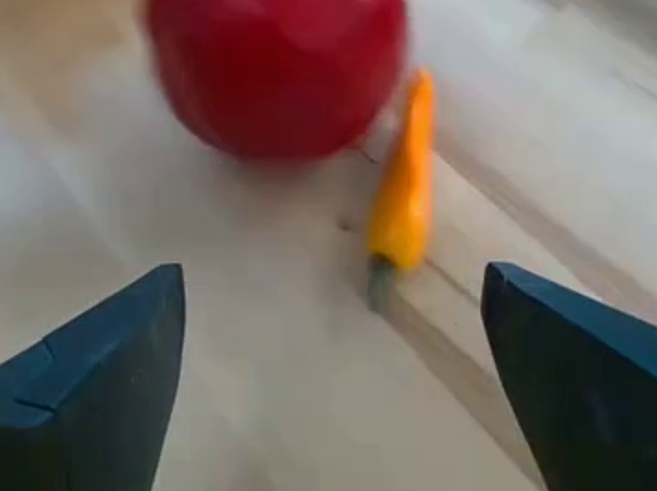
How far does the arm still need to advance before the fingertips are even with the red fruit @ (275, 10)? 3.1 centimeters
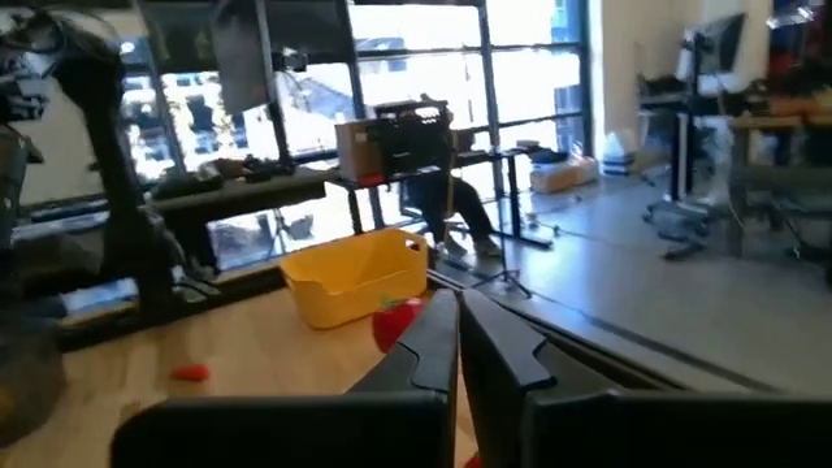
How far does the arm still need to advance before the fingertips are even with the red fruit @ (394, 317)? 29.4 centimeters
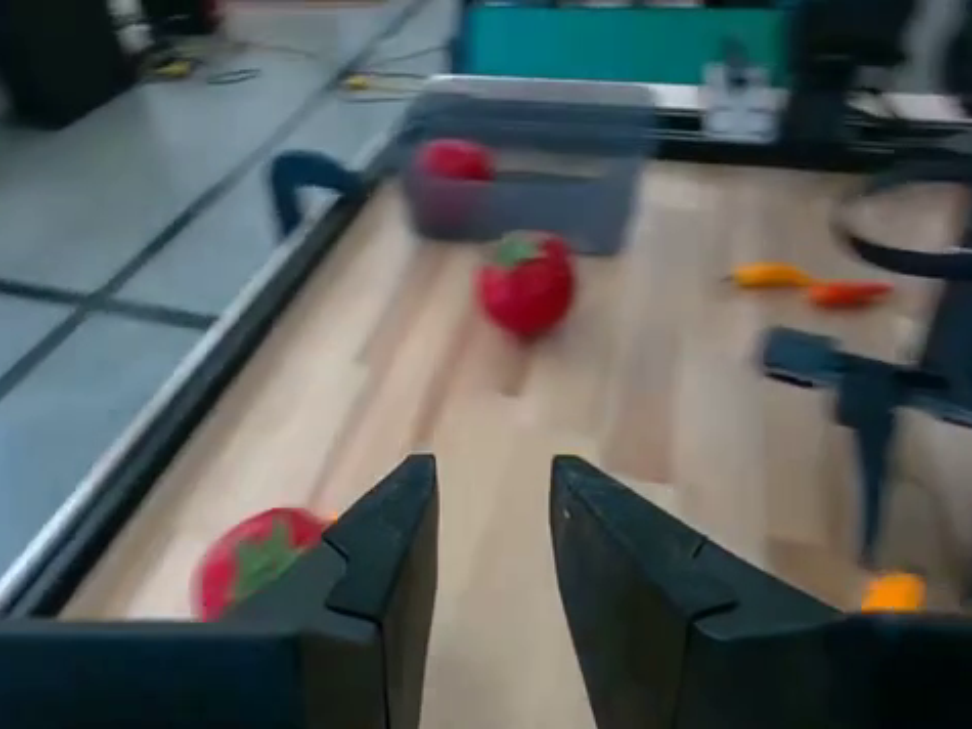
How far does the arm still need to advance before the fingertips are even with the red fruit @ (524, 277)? 30.6 centimeters
